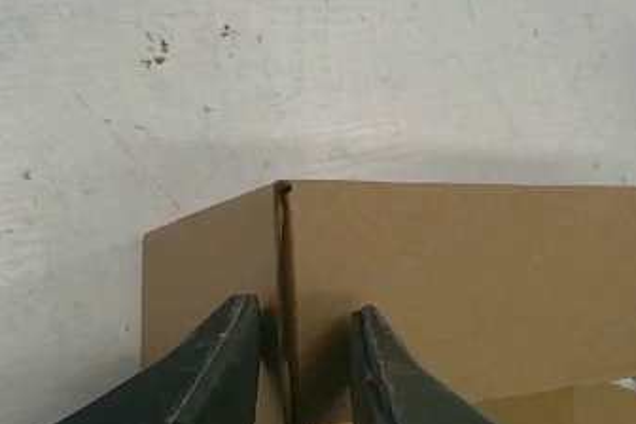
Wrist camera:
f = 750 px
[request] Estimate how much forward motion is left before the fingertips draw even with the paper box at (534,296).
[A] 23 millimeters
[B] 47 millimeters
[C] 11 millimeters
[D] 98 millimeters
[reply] [A]
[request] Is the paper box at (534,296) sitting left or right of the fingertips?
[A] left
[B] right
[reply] [B]
